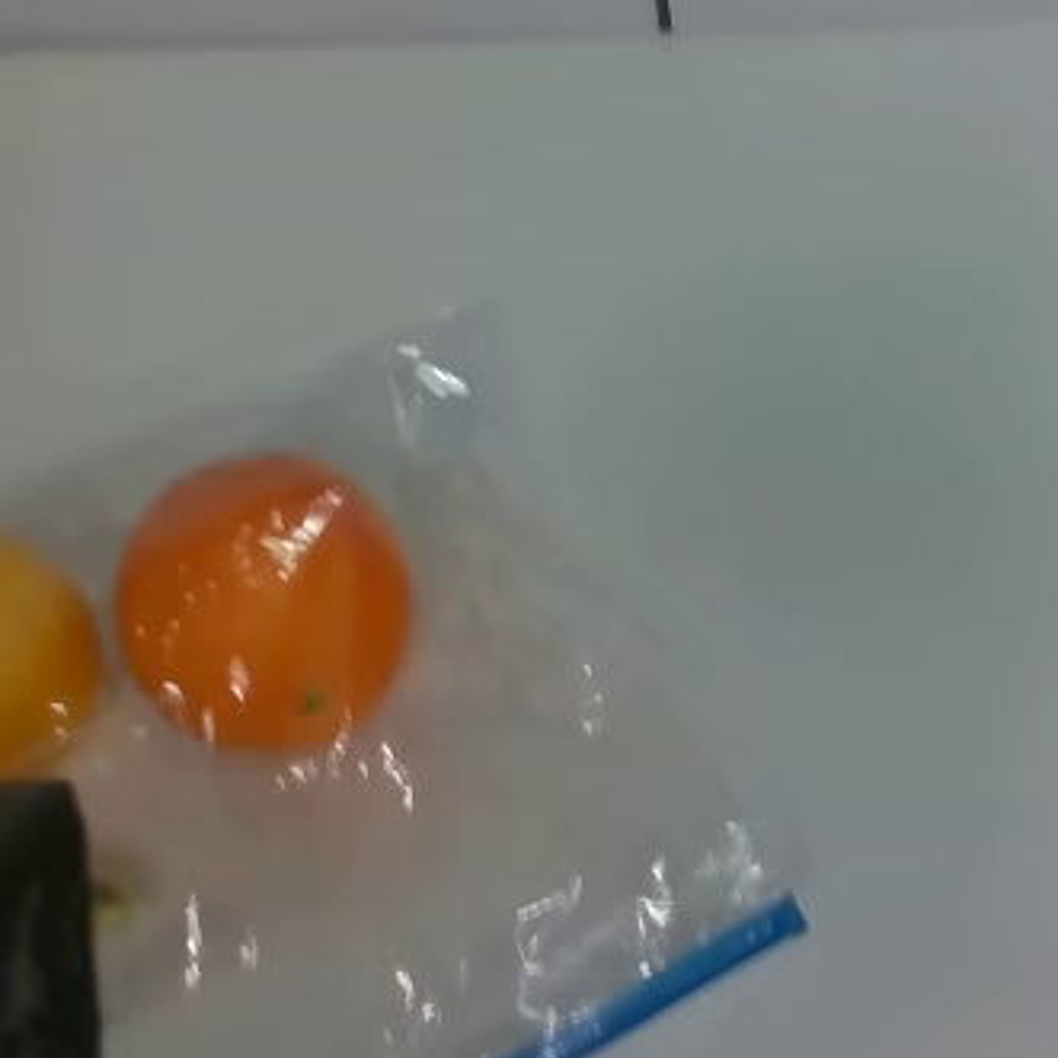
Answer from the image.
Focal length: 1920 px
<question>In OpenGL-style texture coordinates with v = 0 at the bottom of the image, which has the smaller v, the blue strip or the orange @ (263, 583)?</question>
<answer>The blue strip</answer>
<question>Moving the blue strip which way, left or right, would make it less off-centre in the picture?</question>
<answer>Left</answer>
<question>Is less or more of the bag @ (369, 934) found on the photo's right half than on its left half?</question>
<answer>Less</answer>
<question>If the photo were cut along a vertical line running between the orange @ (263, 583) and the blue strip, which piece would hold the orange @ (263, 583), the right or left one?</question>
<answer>Left</answer>
